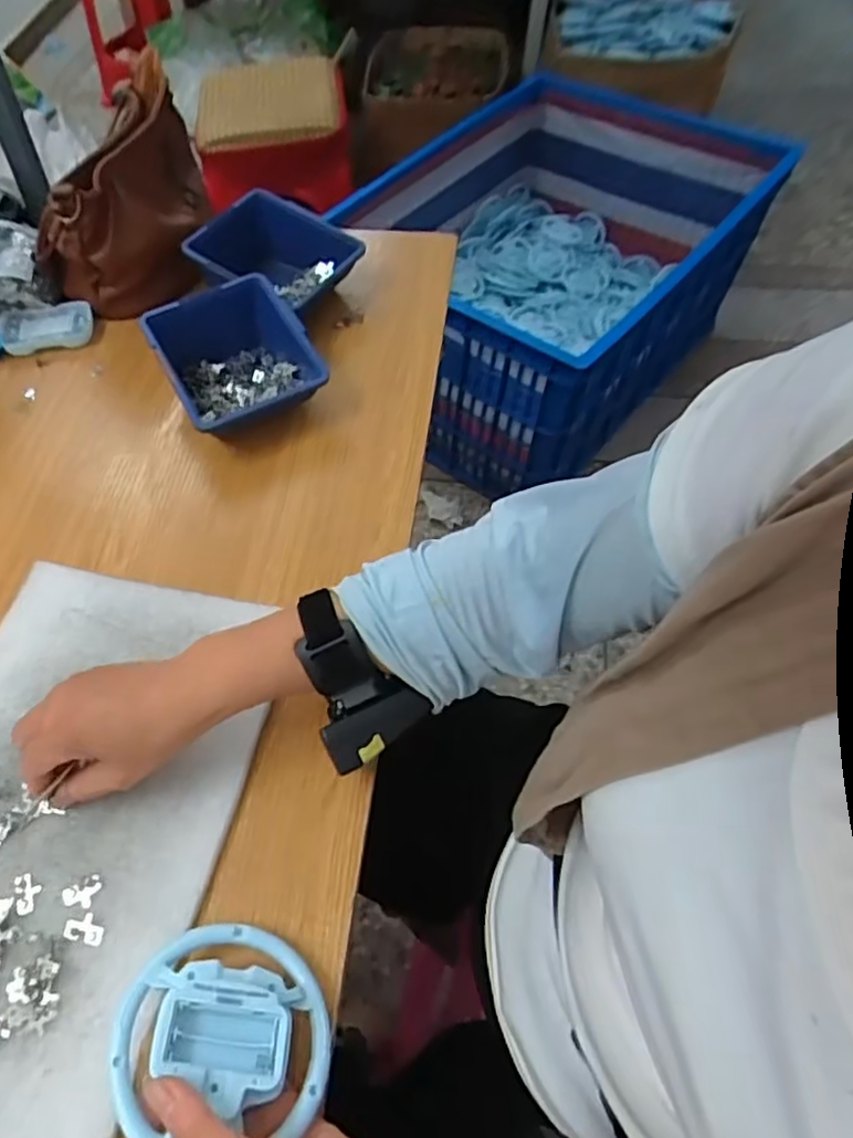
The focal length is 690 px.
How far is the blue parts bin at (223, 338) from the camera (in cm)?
60.8
